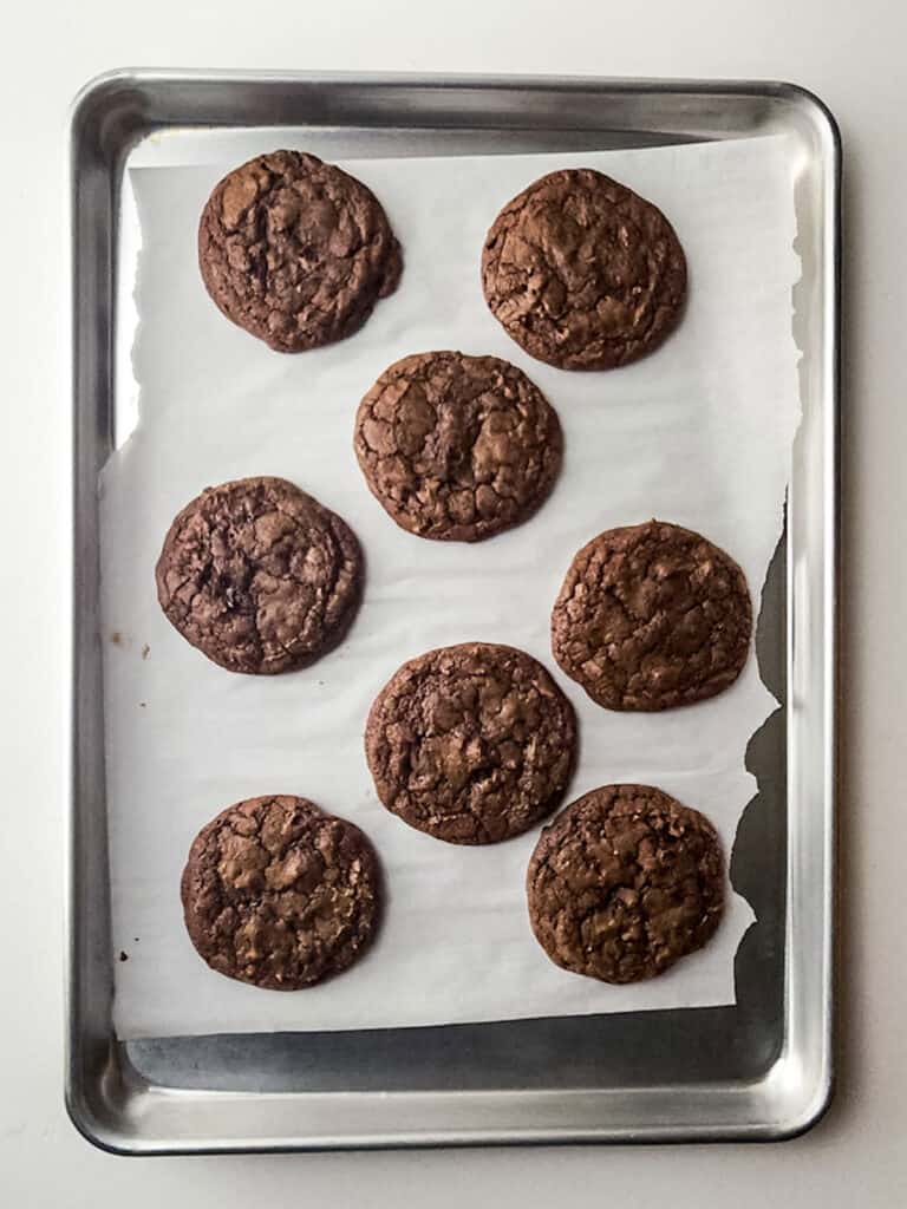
Prompt: Estimate the camera's range to the chocolate cookie at (260, 575). I need it in cm. Reply in plain English.
Response: The chocolate cookie at (260, 575) sits about 71 cm away.

Prompt: What is the depth value of the spot at pixel (867, 176)? I need it in cm. Reply in plain English.
Response: Estimated at 74 cm.

Prompt: Estimate the distance from the camera to the white parchment paper at (435, 592). I need it in cm. Reply in plain English.
Response: I'd estimate 73 cm.

Prompt: At what distance from the camera does the spot at pixel (723, 1017) appear? I need it in cm. Reply in plain English.
Response: Roughly 74 cm from the viewpoint.

